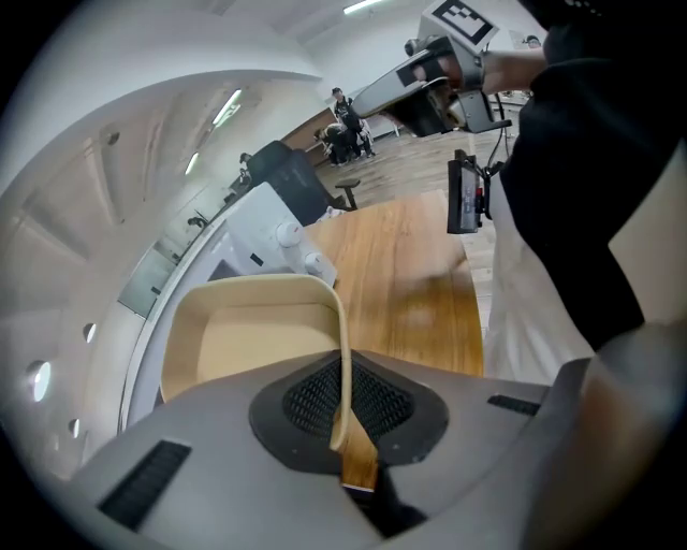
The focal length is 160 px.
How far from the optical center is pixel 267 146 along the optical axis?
34.30 inches

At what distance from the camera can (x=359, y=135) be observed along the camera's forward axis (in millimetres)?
2924

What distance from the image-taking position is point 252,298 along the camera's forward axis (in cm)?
13.8

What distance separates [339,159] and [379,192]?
2154 mm

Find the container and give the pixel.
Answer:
[252, 345]

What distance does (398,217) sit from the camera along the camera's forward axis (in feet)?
1.34

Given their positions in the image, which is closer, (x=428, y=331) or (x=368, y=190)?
(x=428, y=331)

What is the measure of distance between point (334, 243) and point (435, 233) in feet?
0.88

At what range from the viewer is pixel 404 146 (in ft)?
8.71

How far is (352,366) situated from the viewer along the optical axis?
96 millimetres

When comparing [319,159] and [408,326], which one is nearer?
[408,326]

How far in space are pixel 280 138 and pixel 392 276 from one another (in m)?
4.78

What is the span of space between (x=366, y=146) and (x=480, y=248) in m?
3.41

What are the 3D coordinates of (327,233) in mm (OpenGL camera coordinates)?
(-49, 122, -516)

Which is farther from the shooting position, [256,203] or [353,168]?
[353,168]

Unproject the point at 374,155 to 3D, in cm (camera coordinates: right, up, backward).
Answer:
(66.4, 249.4, -301.8)

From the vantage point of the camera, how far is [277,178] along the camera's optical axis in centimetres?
100.0

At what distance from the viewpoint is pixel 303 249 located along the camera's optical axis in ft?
0.92
